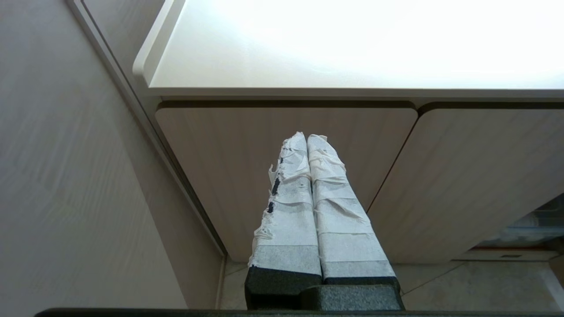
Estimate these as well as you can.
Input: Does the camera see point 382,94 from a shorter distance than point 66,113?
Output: No
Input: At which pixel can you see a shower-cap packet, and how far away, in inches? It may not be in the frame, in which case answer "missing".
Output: missing
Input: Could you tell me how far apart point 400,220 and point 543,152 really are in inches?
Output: 13.7
